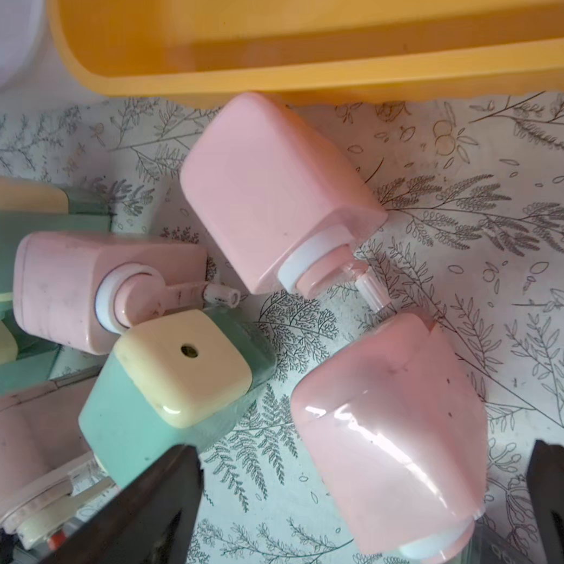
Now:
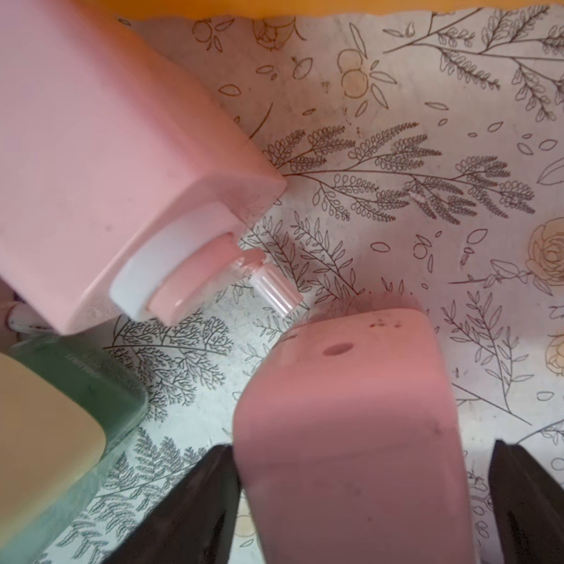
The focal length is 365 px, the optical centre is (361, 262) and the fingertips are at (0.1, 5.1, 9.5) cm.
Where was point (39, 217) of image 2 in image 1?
[250, 226]
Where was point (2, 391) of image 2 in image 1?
[202, 333]
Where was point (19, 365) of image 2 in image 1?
[210, 320]
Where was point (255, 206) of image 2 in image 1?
[364, 231]
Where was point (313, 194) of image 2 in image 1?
[407, 225]
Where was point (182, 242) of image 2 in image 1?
[320, 246]
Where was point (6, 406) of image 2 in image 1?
[203, 341]
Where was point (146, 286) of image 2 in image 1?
[297, 271]
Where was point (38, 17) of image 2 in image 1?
[264, 122]
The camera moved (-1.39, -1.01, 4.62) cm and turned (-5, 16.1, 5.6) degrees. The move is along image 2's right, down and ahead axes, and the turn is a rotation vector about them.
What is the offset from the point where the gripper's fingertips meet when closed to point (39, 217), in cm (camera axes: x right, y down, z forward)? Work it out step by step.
Same point in image 1: (250, 226)
Lens distortion: small
Without the rotation = (250, 226) rotated by (5, -16.1, -5.6) degrees = (116, 204)
Parallax in x = 116 - 39 = 77 px
Pixels from centre = 116 - 361 = -245 px
Depth = (focal length × move right - pixels from centre × move ahead) / parallax = (365 × (-1.39) - (-245) × 4.62) / 77 = (-507.35 - (-1131.9)) / 77 = 624.55 / 77 = 8.1 cm
Right of the camera = (x - centre x) × depth / focal length = (39 - 361) × 8.1 / 365 = -7.1 cm
Down from the camera = (y - centre y) × depth / focal length = (217 - 262) × 8.1 / 365 = -1.0 cm
Offset = (right, down, depth) - fingertips = (-7.1, -1.0, 8.1) - (0.1, 5.1, 9.5) = (-7.2, -6.1, -1.4) cm
Between the fingers? no
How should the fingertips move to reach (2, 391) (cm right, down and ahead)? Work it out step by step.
Same point in image 1: (202, 333)
Lens distortion: small
Without the rotation = (202, 333) rotated by (5, -16.1, -5.6) degrees = (71, 333)
Parallax in x = 71 - 2 = 69 px
Pixels from centre = 71 - 361 = -290 px
Depth = (focal length × move right - pixels from centre × move ahead) / parallax = (365 × (-1.39) - (-290) × 4.62) / 69 = (-507.35 - (-1339.8)) / 69 = 832.45 / 69 = 12.1 cm
Right of the camera ≈ -11.9 cm
Down from the camera ≈ 4.0 cm
Offset = (right, down, depth) - fingertips = (-11.9, 4.0, 12.1) - (0.1, 5.1, 9.5) = (-12.0, -1.1, 2.6) cm
Between the fingers? no
